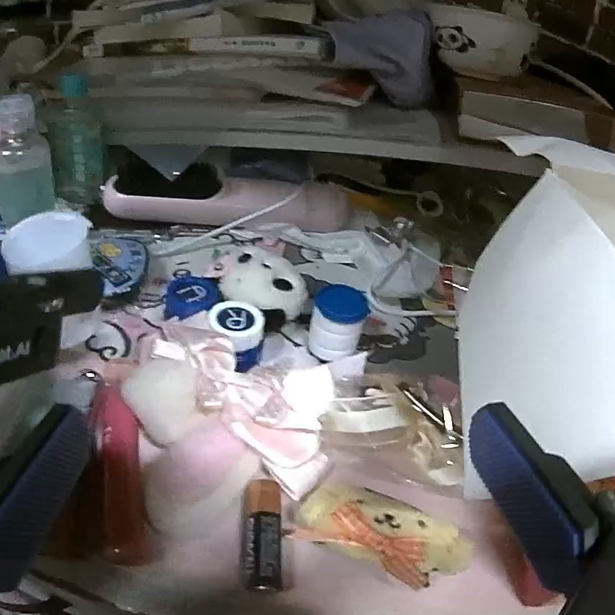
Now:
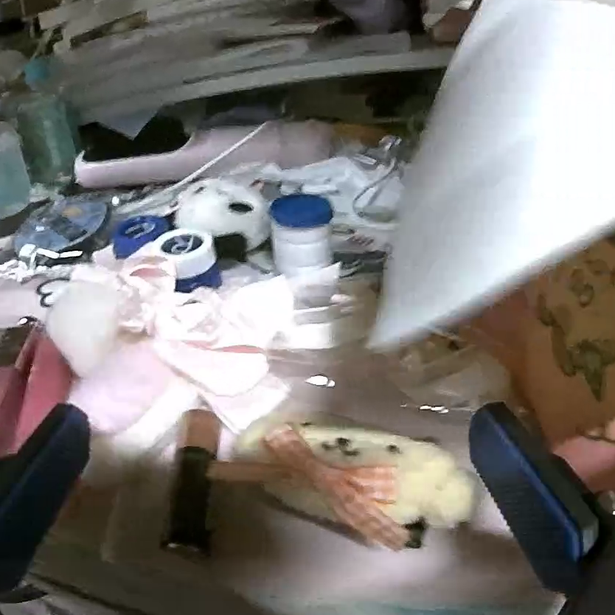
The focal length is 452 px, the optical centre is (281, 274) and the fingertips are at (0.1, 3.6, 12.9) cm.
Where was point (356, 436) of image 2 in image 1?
[396, 512]
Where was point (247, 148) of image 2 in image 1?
[278, 211]
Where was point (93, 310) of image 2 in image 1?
[175, 387]
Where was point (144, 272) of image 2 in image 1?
[212, 350]
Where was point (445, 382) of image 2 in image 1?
[445, 469]
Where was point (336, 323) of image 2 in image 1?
[370, 413]
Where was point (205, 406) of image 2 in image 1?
[269, 476]
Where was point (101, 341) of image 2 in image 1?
[184, 416]
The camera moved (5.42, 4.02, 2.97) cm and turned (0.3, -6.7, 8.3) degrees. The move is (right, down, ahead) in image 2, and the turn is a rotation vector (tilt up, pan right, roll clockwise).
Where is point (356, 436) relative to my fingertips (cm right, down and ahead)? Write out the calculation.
Match in image 1: (396, 512)
Lens distortion: too large to triangulate
Estimated depth ≈ 11.5 cm
Right of the camera ≈ 2.0 cm
Down from the camera ≈ 4.4 cm
Offset = (right, down, depth) − fingertips = (2.0, 4.4, 11.5) − (0.1, 3.6, 12.9) = (1.9, 0.8, -1.4) cm
Would closing now pinch that exact spot? yes
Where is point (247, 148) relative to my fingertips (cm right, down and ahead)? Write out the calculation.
Match in image 1: (278, 211)
Lens distortion: small
With the camera's turn undone = (278, 211) rotated by (-0.3, 6.7, -8.3) degrees = (322, 210)
Disparity in x = 322 − 247 = 75 px
Pixels from centre = 322 − 281 = 41 px
Depth = (focal length × move right − pixels from centre × move ahead) / disparity = (452 × 5.42 − 41 × 2.97) / 75 = (2449.84 − 121.77) / 75 = 2328.07 / 75 = 31.0 cm
Right of the camera ≈ -2.4 cm
Down from the camera ≈ -8.9 cm
Offset = (right, down, depth) − fingertips = (-2.4, -8.9, 31.0) − (0.1, 3.6, 12.9) = (-2.5, -12.5, 18.1) cm
Would closing now pinch that exact spot? no
